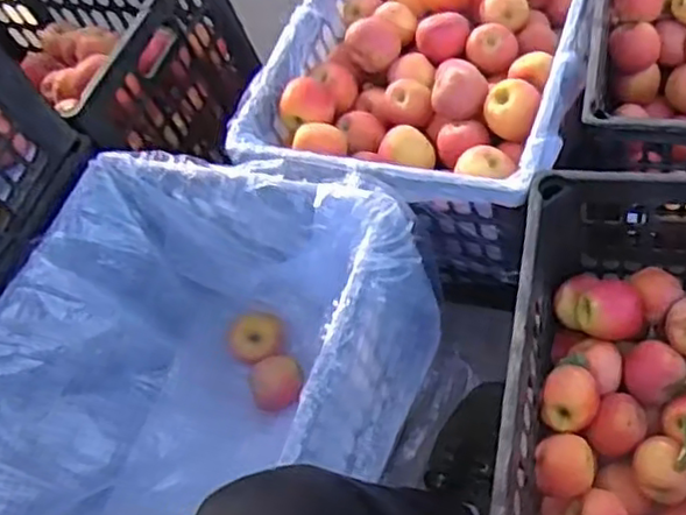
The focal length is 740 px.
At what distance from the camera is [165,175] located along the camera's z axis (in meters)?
0.873

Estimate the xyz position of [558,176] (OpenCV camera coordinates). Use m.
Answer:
(0.219, -0.082, 0.719)

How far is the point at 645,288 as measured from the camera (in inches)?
30.39

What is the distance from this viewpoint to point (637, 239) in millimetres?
776

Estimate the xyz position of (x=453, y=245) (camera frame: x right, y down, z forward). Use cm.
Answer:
(13.9, -1.5, 89.1)

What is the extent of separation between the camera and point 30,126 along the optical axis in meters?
0.898

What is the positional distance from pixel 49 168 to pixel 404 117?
392mm

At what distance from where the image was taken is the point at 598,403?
2.411 ft

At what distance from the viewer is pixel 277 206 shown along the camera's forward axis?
2.782 feet

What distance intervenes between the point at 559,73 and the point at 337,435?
447mm

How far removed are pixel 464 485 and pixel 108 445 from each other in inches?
14.56

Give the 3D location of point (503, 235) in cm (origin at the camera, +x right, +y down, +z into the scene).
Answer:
(18.6, -2.4, 82.6)

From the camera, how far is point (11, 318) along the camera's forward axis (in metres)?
0.822

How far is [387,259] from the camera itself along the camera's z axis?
0.744 m

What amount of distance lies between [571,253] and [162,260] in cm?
47.3

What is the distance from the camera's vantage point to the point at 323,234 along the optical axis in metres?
0.812
